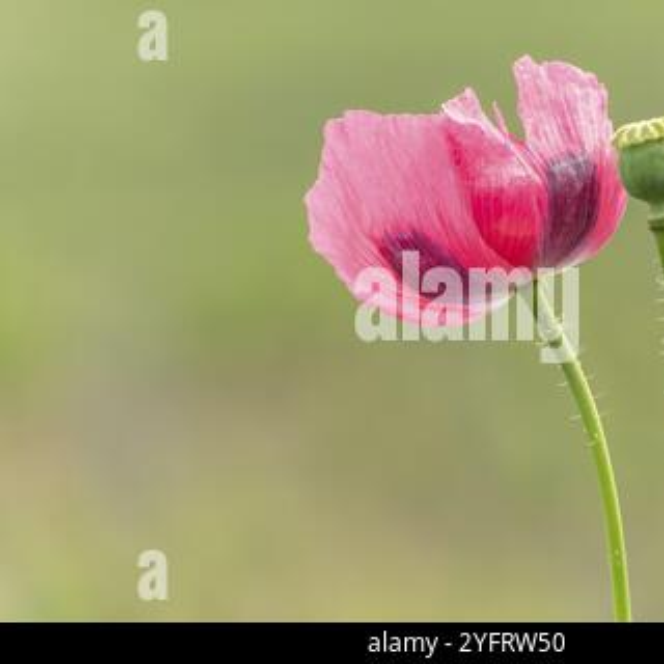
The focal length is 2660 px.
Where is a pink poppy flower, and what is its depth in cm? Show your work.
Position in the image: (467, 194)
Edges: (310, 239), (613, 148)
Span in the image = sqrt((613 - 310)**2 + (239 - 148)**2) = 316 px
Actual span ~ 8.1 cm
Depth = focal length * actual span / span in the image = 2660 * 8.1 / 316 = 68.2 cm
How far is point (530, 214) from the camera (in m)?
0.693
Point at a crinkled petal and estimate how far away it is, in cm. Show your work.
Position in the image: (397, 216)
Edges: (345, 115), (453, 324)
Span in the image = sqrt((453 - 345)**2 + (324 - 115)**2) = 235 px
Actual span ~ 6.0 cm
Depth = focal length * actual span / span in the image = 2660 * 6.0 / 235 = 67.9 cm
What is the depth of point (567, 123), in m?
0.701
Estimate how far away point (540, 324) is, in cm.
67.5
